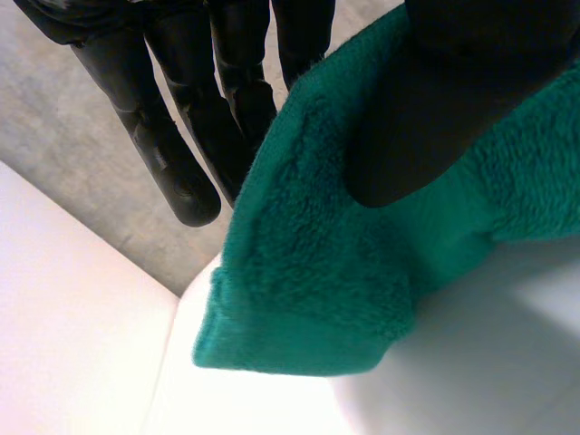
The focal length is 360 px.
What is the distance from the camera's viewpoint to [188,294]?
2.027 feet

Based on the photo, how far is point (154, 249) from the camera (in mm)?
637

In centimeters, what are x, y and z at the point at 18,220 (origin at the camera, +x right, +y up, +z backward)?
(-37.0, 0.0, -47.8)

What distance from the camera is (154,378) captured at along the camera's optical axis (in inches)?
17.28

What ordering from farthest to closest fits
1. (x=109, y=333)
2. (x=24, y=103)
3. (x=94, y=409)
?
(x=24, y=103)
(x=109, y=333)
(x=94, y=409)

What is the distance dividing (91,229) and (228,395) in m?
0.451

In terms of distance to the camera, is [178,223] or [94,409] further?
[178,223]

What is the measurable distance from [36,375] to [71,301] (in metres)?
0.120

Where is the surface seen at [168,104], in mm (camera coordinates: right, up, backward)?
(-200, 189, -577)

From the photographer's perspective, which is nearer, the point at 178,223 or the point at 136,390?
the point at 136,390

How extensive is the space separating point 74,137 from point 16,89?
0.101 metres

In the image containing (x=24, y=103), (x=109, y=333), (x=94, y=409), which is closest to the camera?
(x=94, y=409)

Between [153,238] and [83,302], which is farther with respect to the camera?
[153,238]

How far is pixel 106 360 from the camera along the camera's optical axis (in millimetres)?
408

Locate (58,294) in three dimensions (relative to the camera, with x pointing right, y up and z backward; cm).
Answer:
(-28.6, -9.1, -43.4)

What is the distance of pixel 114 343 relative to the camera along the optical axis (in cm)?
44.0

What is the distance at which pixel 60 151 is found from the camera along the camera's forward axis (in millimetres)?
568

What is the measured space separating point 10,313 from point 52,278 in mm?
83

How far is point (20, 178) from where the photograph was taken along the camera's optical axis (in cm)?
55.5

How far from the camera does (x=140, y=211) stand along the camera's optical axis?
2.019 ft

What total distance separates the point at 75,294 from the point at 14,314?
0.294ft

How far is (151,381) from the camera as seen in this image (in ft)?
1.414

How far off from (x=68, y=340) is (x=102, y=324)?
0.058 m
